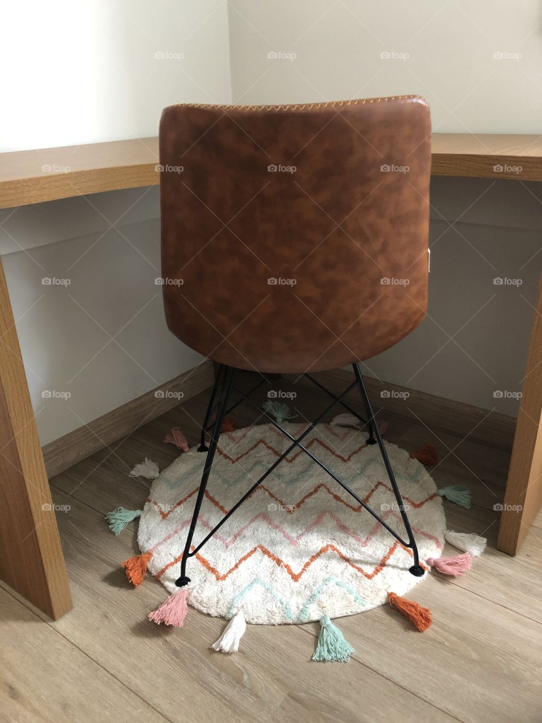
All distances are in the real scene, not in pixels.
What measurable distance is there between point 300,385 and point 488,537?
85cm

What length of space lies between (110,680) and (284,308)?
0.70m

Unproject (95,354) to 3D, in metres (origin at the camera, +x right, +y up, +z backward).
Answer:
(-0.49, 0.02, -1.63)

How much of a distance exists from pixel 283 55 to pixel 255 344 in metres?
1.11

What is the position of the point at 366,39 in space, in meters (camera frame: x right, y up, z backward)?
(0.25, 0.85, -1.55)

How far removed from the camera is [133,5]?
1519 millimetres

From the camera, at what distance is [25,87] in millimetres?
1312

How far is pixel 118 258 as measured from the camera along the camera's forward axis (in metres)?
1.62

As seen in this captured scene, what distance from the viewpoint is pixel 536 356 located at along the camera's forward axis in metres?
1.12

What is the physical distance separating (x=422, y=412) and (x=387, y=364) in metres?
0.18

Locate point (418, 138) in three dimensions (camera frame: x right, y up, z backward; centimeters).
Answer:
(22, 34, -89)

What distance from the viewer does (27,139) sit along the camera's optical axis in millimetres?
1341

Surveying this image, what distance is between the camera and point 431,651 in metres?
1.05

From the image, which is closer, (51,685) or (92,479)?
(51,685)

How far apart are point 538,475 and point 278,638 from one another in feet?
2.16

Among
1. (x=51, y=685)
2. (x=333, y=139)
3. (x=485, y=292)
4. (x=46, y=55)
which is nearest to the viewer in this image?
(x=333, y=139)

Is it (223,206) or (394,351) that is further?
(394,351)

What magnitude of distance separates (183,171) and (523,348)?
1.06 metres

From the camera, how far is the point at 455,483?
59.1 inches

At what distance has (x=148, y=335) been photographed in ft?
5.86

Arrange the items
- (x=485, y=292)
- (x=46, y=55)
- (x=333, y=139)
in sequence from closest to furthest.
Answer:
(x=333, y=139)
(x=46, y=55)
(x=485, y=292)

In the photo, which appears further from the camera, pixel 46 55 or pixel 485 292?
pixel 485 292

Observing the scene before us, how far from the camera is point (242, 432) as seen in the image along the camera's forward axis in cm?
173
